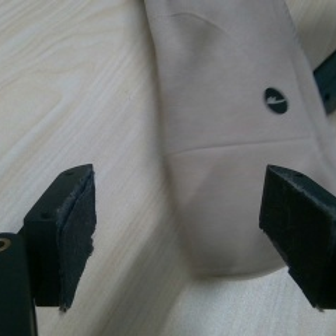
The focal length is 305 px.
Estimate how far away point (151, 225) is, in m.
0.144
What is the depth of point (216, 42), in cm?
17.6
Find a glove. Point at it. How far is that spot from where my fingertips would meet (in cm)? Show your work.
Where the fingertips would meet: at (178, 188), depth ≈ 11.4 cm
Glove: at (234, 105), depth ≈ 16.3 cm
Ahead = object depth − fingertip depth = 16.3 − 11.4 = 4.9 cm
Right of the fingertips ≈ 3.4 cm
Down from the fingertips ≈ -4.1 cm
Straight-line distance = √(ahead² + right² + down²) = √(4.9² + 3.4² + (-4.1)²) = 7.2 cm
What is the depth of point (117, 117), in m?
0.168
